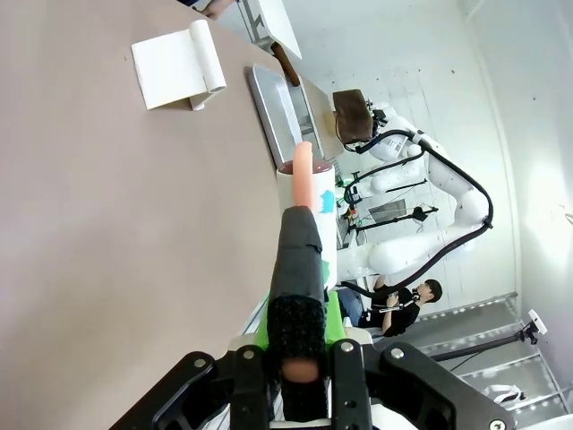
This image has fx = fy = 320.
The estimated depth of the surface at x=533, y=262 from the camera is 2.94m.
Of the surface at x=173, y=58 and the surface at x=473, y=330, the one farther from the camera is the surface at x=473, y=330.
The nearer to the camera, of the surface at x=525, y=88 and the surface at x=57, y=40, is the surface at x=57, y=40.
